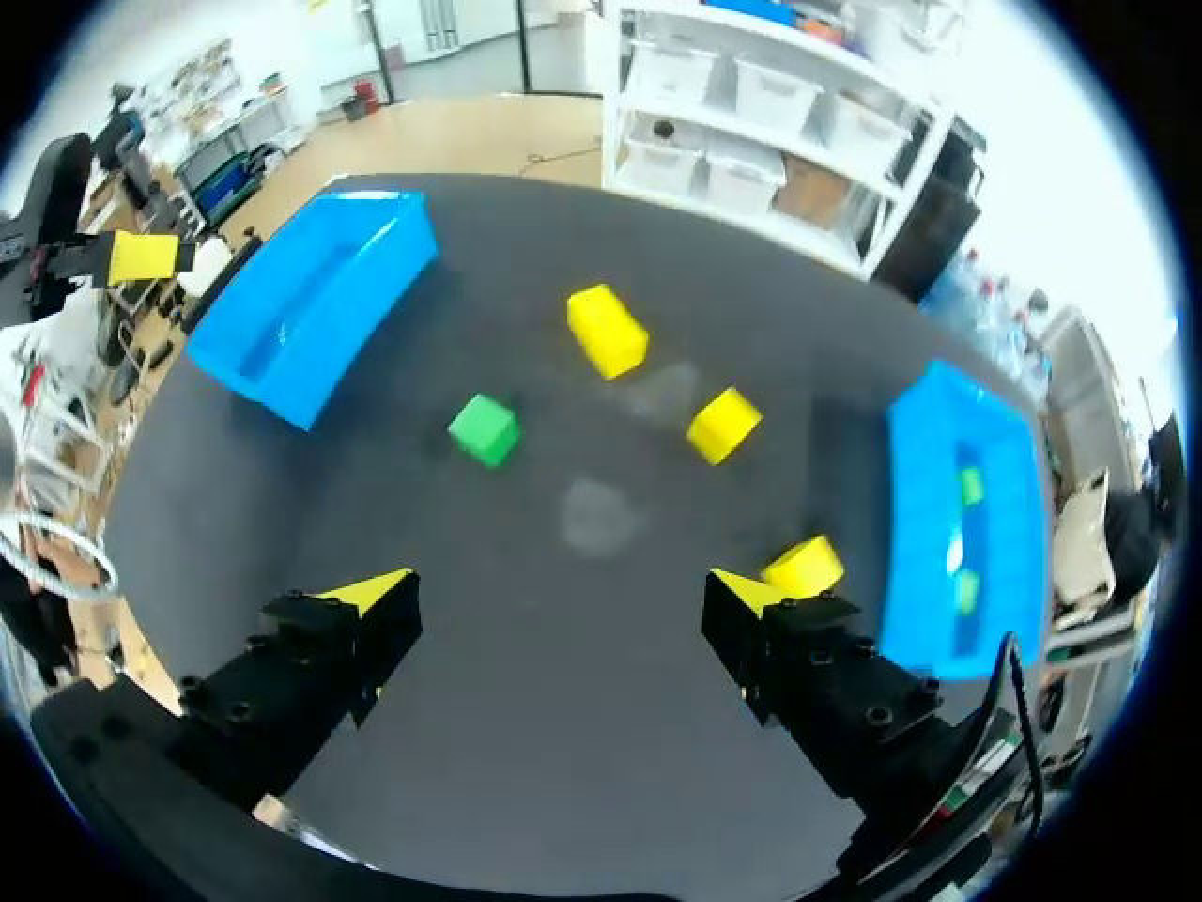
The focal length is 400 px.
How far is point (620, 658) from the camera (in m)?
0.20
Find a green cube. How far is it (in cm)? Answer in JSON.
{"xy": [485, 429], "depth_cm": 23.5}
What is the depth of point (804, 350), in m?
0.29
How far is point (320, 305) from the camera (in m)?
0.23
